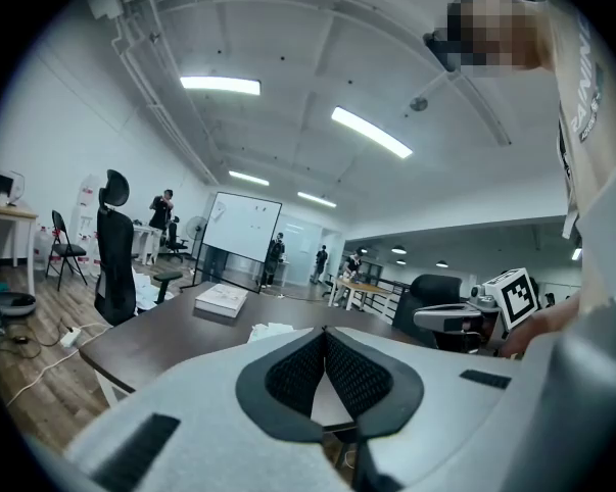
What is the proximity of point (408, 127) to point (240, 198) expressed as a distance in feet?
10.244

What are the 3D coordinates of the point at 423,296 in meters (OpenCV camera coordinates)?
(0.706, 0.309, 0.777)

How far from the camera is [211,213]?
235.5 centimetres

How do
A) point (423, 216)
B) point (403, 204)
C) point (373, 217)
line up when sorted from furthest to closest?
point (373, 217), point (403, 204), point (423, 216)

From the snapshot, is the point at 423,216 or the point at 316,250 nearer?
the point at 423,216

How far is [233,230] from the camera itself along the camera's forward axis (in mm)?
2273

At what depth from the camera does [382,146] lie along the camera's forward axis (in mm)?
2797

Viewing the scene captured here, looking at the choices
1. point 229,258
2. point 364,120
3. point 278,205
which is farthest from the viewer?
point 229,258

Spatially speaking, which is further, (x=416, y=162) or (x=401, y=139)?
(x=416, y=162)

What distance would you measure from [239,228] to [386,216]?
3.575m

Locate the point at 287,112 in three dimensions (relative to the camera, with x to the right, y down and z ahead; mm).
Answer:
(-459, -2753, 2641)

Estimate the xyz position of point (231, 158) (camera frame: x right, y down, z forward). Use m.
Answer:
(-2.657, -3.007, 4.702)

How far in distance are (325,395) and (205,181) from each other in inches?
258.68

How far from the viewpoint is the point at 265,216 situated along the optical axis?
87.89 inches

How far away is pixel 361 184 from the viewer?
4.494 meters

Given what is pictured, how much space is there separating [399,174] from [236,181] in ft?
17.852

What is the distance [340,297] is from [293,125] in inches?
167.53

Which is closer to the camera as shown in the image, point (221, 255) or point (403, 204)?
point (221, 255)

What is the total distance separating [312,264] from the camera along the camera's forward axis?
5607 mm

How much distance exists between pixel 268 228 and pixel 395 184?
3624 millimetres

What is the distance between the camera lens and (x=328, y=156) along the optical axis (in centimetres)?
378.8

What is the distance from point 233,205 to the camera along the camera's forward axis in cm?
231.8

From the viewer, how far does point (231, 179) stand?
5.356 m
